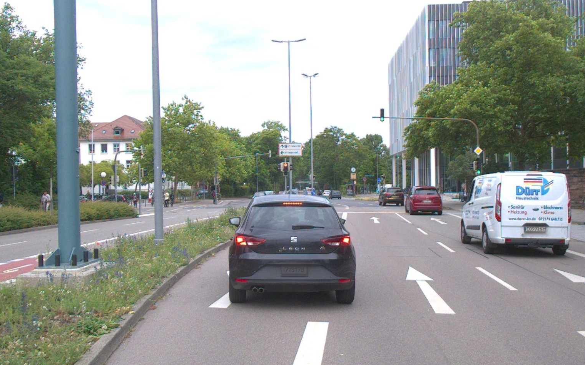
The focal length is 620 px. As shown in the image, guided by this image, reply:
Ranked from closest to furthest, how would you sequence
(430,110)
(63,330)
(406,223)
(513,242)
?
1. (63,330)
2. (513,242)
3. (406,223)
4. (430,110)

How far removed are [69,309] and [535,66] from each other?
45.0 m

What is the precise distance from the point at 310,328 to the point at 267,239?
3.80ft

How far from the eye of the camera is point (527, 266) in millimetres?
13022

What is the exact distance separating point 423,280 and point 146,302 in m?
5.13

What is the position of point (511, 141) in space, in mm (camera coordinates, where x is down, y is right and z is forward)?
(-3289, 18243, 52000)

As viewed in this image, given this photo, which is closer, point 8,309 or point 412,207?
point 8,309

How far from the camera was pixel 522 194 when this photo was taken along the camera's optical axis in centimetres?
1445

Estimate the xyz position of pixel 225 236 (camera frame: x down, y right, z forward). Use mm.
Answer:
(1486, -1940, 17926)

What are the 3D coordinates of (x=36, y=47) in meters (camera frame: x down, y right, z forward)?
(-10.13, -20.16, 48.88)

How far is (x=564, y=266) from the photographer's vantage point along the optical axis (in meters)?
13.0

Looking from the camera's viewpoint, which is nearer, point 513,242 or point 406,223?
point 513,242

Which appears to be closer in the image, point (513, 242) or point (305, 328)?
point (305, 328)

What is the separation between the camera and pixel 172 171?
240 feet

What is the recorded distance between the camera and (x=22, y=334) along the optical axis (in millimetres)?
5819

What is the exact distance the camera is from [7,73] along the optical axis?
39.2m

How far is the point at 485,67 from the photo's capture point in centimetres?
4687

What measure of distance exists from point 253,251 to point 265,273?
29 cm

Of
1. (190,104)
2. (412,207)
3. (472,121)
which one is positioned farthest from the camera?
(190,104)

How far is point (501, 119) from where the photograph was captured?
43.3m

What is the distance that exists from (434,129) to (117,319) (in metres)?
41.5

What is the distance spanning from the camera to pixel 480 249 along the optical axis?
55.1ft

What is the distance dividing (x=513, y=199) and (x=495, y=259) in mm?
1428
